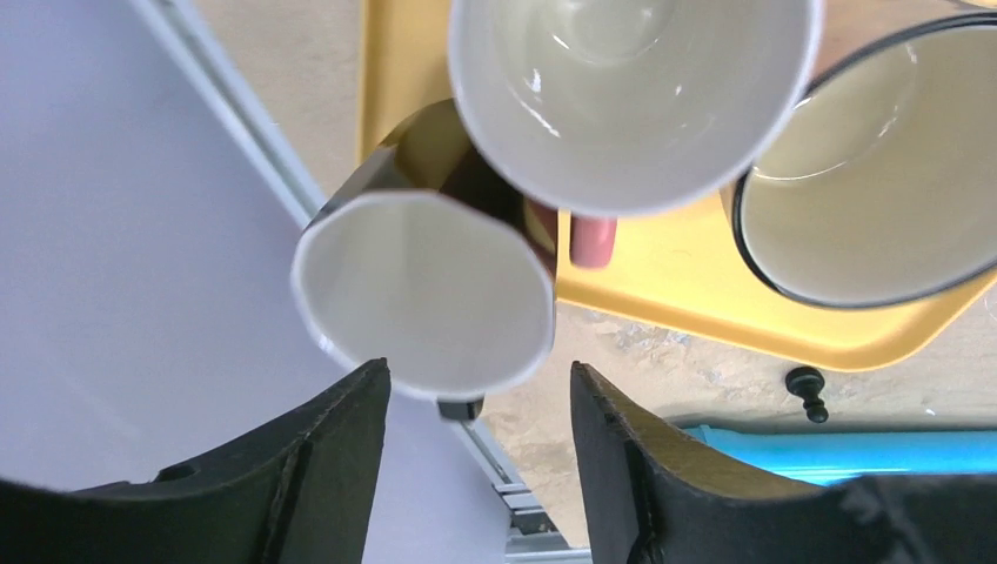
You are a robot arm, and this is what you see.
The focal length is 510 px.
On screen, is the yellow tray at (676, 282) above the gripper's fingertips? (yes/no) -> yes
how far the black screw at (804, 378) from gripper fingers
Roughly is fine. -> 9 inches
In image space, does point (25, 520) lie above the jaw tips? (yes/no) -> no
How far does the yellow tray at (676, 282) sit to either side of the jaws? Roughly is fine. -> right: 4 inches
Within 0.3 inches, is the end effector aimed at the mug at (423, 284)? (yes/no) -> no
